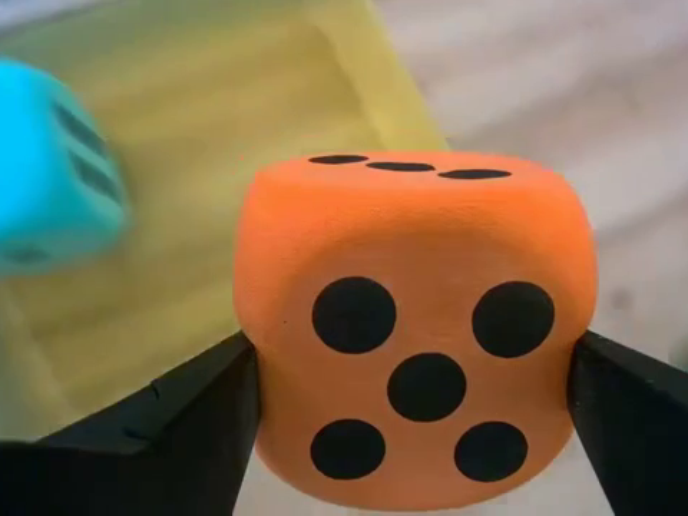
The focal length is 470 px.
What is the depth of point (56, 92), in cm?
21.1
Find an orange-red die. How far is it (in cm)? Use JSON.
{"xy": [416, 285], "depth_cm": 8.9}
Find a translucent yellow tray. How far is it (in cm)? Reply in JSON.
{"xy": [228, 85], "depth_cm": 28.5}
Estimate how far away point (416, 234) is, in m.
0.087
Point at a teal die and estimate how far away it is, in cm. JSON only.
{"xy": [17, 188], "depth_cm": 18.9}
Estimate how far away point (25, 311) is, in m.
0.255
